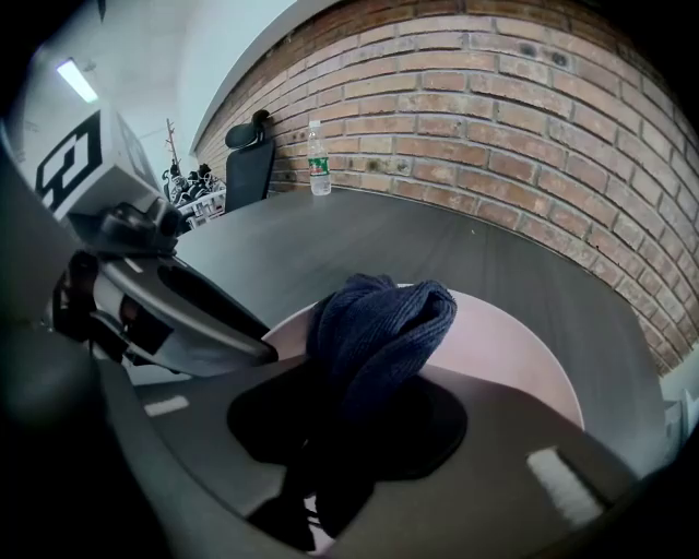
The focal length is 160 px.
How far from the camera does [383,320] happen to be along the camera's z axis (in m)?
0.068

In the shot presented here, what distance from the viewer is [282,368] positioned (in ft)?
0.233

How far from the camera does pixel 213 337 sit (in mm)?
57

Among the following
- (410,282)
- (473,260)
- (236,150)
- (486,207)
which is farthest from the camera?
(236,150)

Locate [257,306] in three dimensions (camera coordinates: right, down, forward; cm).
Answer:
(-10.3, 3.7, 17.1)

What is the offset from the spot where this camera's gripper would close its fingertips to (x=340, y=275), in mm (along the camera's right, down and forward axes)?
(-3, -50, 98)

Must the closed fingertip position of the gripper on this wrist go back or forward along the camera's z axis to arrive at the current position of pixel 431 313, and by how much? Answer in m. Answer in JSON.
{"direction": "back", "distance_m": 0.040}

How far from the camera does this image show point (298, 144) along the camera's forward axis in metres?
0.585

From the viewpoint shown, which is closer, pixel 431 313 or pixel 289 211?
pixel 431 313

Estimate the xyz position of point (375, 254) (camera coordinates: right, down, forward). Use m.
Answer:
(0.039, -0.027, 0.236)

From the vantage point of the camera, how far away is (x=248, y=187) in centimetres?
67.7

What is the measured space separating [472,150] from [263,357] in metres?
0.502

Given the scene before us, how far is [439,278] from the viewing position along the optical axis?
19.3cm

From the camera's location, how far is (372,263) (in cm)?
22.1

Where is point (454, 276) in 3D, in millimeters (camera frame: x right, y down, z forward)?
(139, 4, 195)

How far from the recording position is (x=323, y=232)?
29.8cm

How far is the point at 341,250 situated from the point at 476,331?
0.197 m

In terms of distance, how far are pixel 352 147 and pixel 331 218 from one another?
31.3 centimetres

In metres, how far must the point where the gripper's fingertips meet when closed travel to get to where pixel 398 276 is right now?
0.126

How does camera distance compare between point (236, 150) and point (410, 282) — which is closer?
point (410, 282)

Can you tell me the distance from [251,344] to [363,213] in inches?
13.74

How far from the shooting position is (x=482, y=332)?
104mm

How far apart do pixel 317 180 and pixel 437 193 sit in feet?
1.162

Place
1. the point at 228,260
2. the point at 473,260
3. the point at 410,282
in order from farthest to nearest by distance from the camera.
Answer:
the point at 228,260 > the point at 473,260 > the point at 410,282

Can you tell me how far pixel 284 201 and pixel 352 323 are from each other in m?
0.516

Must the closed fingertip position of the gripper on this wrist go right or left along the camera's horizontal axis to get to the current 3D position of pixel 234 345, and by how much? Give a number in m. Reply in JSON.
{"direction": "left", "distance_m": 0.045}
